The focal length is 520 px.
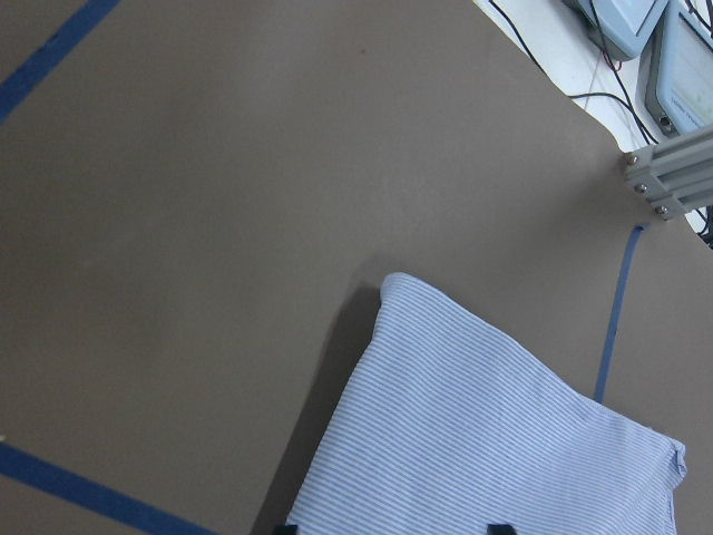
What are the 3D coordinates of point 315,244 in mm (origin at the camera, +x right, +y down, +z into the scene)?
(-22, -14, 282)

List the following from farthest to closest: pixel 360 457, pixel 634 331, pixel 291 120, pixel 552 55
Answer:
pixel 552 55, pixel 634 331, pixel 291 120, pixel 360 457

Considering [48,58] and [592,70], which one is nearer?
[48,58]

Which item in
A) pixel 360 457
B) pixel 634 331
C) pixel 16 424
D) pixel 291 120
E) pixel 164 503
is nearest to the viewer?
pixel 16 424

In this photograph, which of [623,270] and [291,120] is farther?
[623,270]

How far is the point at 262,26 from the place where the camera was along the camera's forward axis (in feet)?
0.957

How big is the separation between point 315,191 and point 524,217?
16.8 centimetres

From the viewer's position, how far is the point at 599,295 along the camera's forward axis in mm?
403

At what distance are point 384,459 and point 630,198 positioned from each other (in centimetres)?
32.8

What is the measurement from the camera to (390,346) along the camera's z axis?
0.952 ft

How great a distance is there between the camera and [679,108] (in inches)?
27.46

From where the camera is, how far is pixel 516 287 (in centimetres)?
35.7

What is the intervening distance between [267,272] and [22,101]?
13.0cm

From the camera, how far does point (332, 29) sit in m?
0.318

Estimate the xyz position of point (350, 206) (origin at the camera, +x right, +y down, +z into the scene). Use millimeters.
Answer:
(-4, -37, 298)

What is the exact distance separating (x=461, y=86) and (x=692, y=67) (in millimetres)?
580

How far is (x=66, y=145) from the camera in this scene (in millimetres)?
226

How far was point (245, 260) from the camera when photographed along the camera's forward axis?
0.850ft

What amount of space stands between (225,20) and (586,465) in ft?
1.173

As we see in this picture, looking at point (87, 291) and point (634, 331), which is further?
point (634, 331)

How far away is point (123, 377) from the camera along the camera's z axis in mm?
220

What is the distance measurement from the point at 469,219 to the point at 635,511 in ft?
0.788

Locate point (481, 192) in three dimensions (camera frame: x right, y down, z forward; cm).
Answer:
(8.6, -5.4, 35.8)
